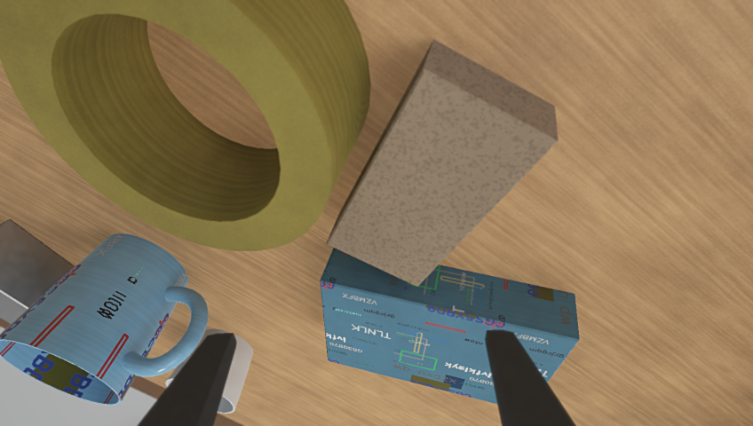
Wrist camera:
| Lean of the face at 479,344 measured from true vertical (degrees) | 90 |
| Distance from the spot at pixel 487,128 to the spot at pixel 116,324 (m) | 0.228 |
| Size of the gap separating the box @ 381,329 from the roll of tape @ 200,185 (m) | 0.045 |
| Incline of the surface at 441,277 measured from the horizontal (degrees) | 90 |
